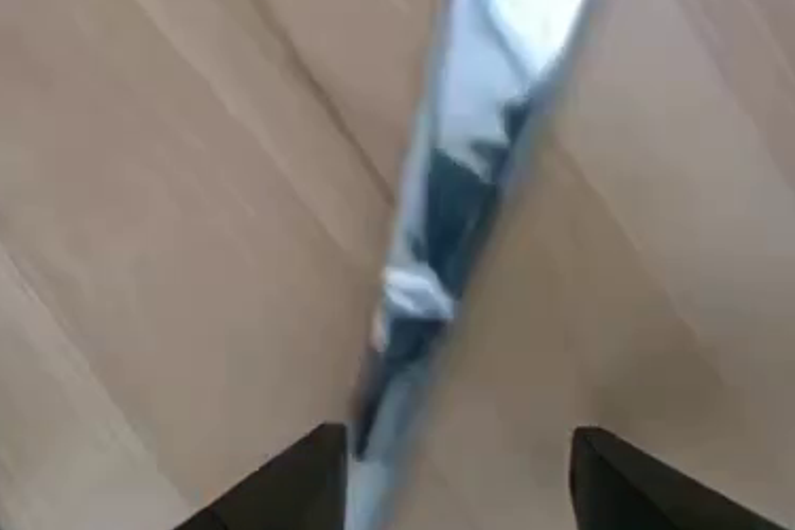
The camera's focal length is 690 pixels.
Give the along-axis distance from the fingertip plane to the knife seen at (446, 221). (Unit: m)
0.011 metres
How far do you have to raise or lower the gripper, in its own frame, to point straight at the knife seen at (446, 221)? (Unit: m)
up 0.034 metres
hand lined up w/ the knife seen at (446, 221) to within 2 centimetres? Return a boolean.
false
